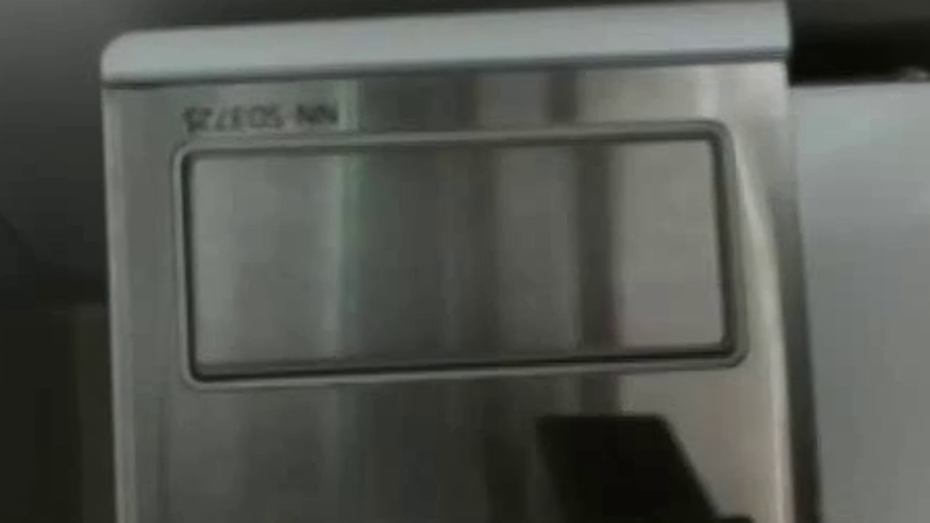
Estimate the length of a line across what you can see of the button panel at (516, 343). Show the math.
Physical size ~ 8.5 cm
Opposite edges: (112, 366), (803, 328)
Apparent size = sqrt((803 - 112)**2 + (366 - 328)**2) = 692 px
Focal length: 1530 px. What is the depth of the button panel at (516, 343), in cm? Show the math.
Depth = focal length * physical size / apparent size = 1530 * 8.5 / 692 = 18.8 cm
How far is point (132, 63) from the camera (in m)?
0.187
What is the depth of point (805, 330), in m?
0.189
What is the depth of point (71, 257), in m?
0.440
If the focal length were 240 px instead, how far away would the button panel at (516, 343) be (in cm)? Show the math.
Depth = focal length * physical size / apparent size = 240 * 8.5 / 692 = 2.9 cm
